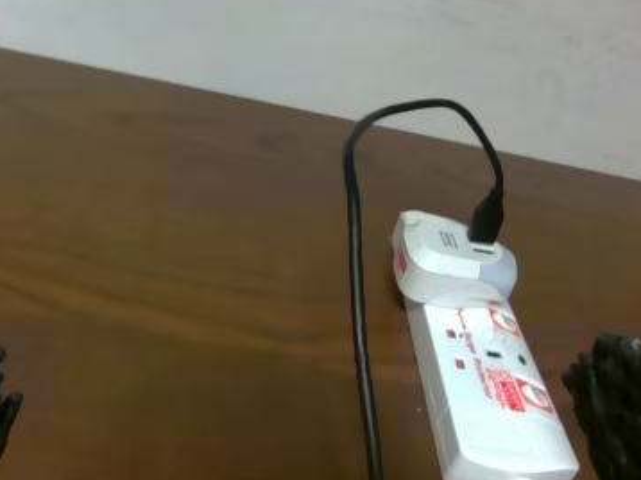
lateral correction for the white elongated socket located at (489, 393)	Right.
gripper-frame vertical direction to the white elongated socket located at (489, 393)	Down.
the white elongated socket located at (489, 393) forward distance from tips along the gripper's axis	6 inches.
